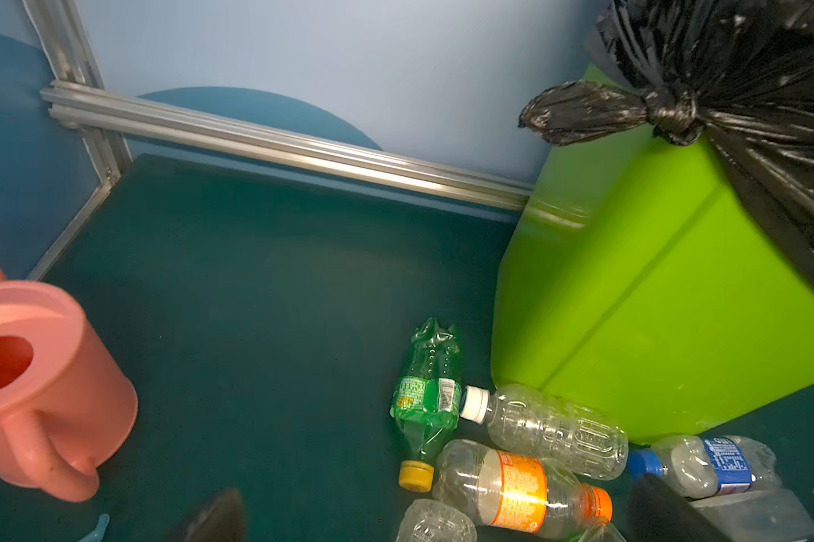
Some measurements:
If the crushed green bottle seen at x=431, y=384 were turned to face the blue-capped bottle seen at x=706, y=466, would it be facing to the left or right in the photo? right
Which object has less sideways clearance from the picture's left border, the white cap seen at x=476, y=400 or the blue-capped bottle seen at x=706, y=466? the white cap
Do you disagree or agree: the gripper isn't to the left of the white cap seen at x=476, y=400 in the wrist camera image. disagree
